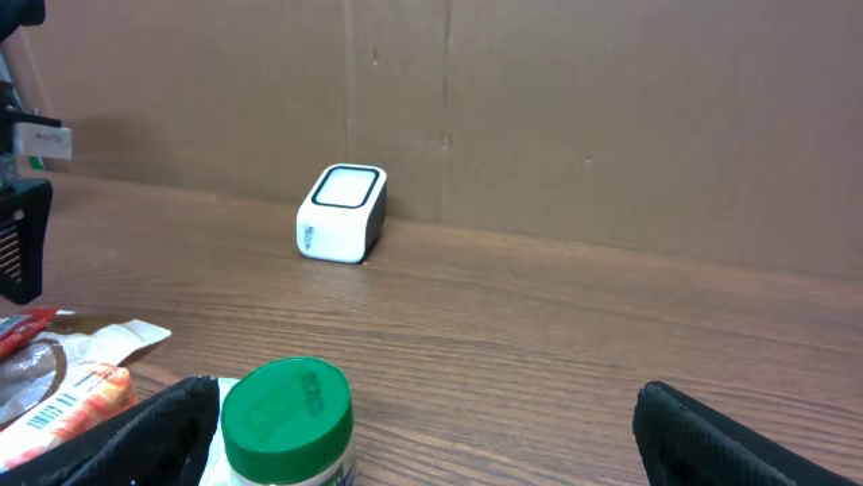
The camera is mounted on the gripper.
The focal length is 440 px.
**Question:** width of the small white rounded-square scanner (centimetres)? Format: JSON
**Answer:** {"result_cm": 10.4}

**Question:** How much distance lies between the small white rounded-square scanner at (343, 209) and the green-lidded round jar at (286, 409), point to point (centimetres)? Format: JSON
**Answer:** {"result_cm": 32.7}

